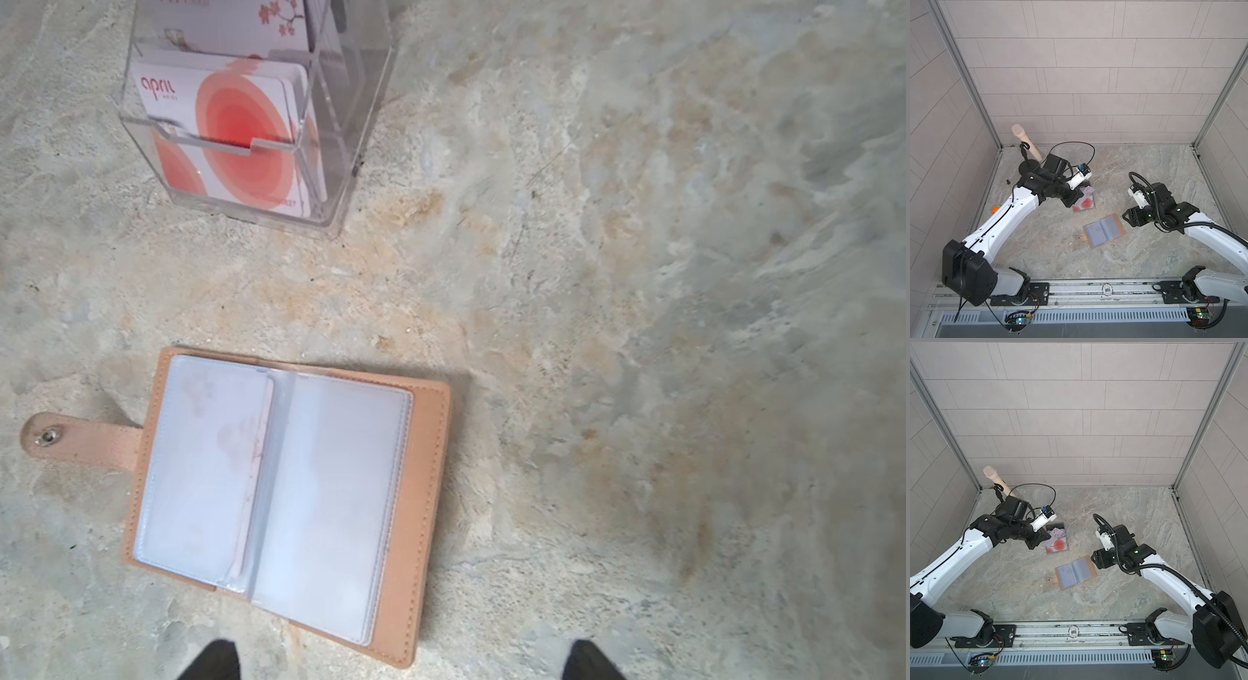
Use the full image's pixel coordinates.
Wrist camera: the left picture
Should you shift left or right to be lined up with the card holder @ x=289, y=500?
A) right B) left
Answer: B)
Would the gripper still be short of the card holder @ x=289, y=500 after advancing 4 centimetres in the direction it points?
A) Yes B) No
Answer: A)
